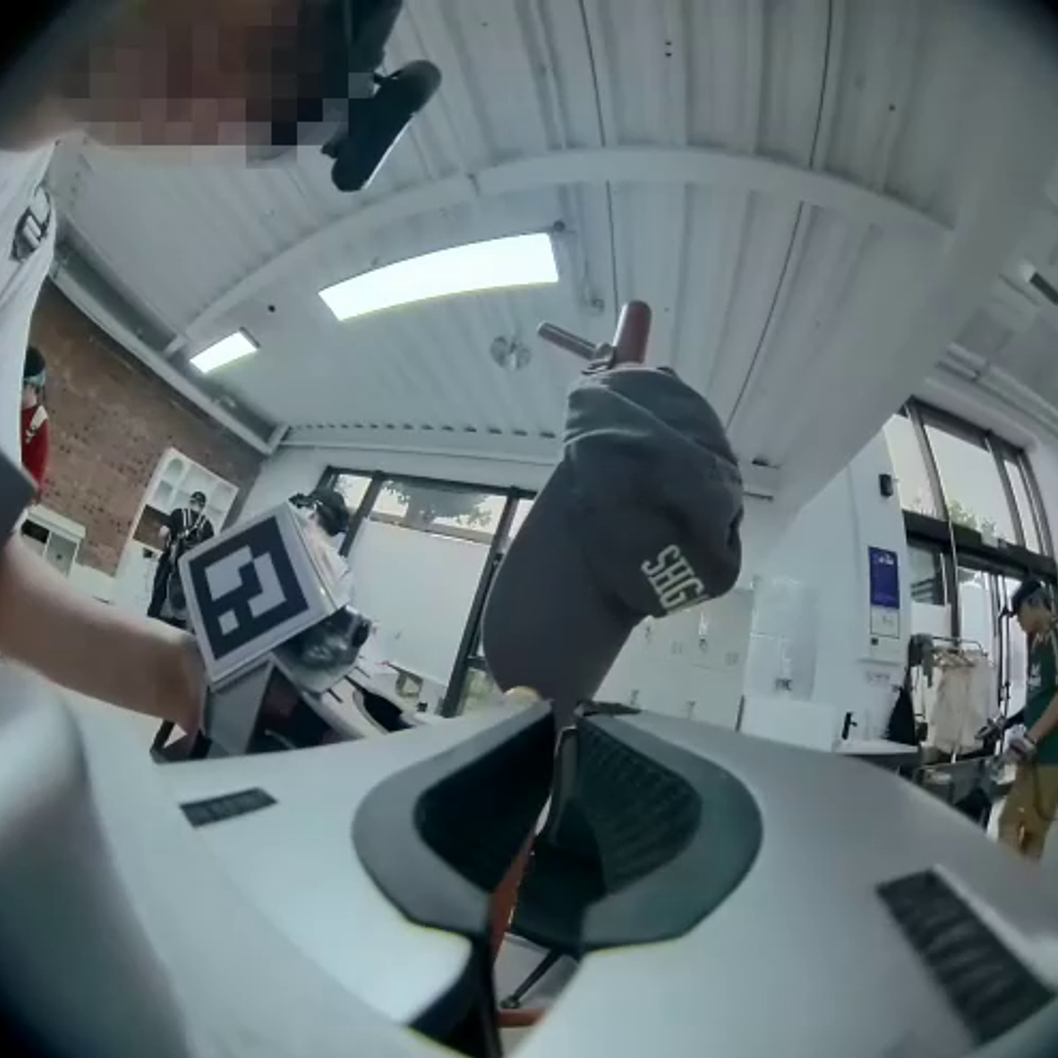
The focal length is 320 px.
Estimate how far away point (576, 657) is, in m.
0.170
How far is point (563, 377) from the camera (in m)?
1.966
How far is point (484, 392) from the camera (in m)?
2.265
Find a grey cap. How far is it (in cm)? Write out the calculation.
Location: (614, 533)
Edges: (532, 508), (729, 587)
Apparent size = √((729 − 532)² + (587 − 508)²) = 212 px
Actual size ≈ 12.2 cm
Depth = focal length × actual size / apparent size = 320 × 12.2 / 212 = 18.4 cm
